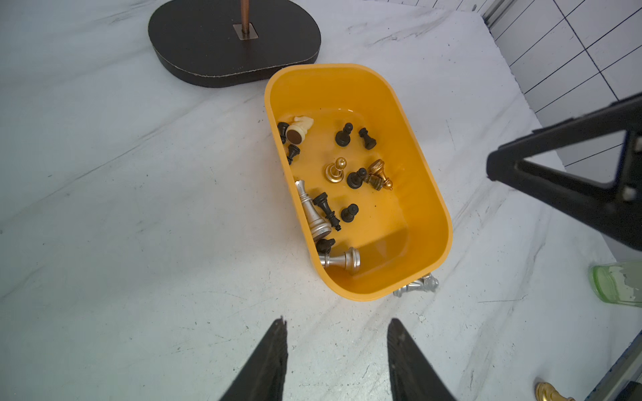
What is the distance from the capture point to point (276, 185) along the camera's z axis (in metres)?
0.267

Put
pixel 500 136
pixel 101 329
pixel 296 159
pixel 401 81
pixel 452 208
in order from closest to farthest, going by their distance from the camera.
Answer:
pixel 101 329 → pixel 296 159 → pixel 452 208 → pixel 401 81 → pixel 500 136

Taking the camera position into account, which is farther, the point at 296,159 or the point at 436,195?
the point at 296,159

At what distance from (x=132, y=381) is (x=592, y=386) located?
0.572 m

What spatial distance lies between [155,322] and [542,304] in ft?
1.637

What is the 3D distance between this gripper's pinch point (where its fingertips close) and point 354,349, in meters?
0.179

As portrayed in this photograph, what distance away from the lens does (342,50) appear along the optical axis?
365 mm

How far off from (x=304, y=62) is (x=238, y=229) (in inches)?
9.03

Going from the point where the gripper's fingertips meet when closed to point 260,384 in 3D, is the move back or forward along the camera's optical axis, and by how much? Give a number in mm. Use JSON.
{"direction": "back", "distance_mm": 31}

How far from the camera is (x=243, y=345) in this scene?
0.212 meters

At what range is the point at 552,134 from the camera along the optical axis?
0.382 ft

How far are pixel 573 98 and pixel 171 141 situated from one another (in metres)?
0.744

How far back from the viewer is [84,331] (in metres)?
0.182

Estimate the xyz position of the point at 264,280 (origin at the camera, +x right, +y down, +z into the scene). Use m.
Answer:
(-0.067, 0.078, 0.234)

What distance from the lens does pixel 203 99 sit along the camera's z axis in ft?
0.883

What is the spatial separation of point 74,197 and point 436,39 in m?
0.598

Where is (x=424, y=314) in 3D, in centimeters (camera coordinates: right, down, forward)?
(11.6, 13.2, 27.8)

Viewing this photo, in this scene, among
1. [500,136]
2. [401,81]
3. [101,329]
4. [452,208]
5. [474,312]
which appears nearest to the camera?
[101,329]

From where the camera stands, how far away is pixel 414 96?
38.8 cm

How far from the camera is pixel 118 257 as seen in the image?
20.2cm

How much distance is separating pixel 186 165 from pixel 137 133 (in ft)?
0.188

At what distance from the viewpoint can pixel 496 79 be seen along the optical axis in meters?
0.485

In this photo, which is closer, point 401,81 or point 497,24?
point 401,81

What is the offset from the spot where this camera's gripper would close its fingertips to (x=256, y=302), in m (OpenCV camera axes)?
(-0.073, 0.045, 0.131)

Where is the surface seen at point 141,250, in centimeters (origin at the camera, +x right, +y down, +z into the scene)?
(-17.4, 4.4, 20.9)

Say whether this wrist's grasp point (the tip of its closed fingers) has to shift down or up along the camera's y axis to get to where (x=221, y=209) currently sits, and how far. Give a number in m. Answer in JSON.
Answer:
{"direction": "up", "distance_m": 0.042}
